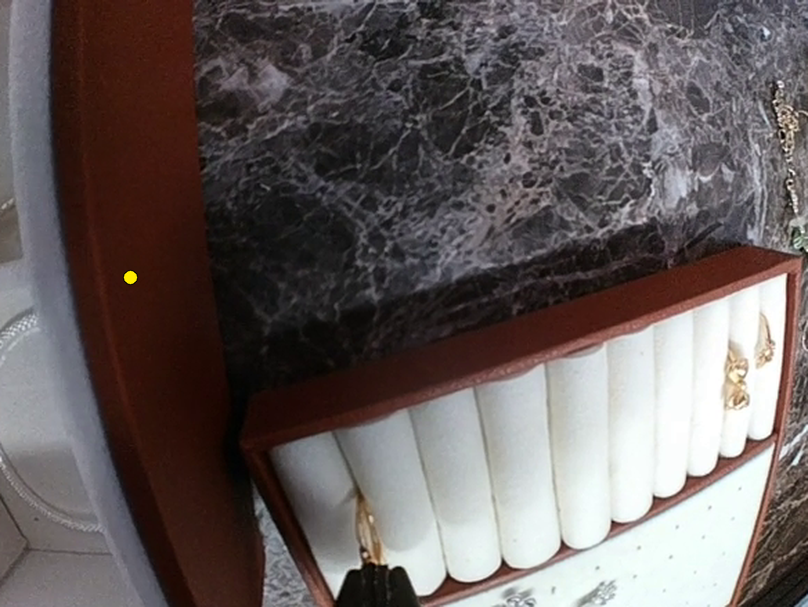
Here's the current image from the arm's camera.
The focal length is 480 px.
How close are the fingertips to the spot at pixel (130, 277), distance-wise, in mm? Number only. 79
